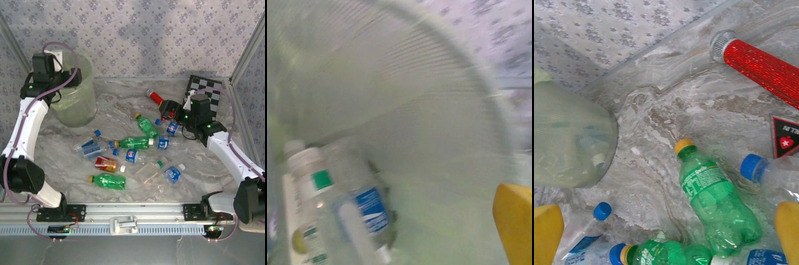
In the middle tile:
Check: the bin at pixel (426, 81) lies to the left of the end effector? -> no
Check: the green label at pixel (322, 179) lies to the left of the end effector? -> yes
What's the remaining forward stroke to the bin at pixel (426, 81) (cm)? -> Looks like 13.1 centimetres.
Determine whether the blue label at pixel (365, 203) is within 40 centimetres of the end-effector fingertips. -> yes
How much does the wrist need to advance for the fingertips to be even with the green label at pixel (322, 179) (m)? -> Approximately 0.183 metres.
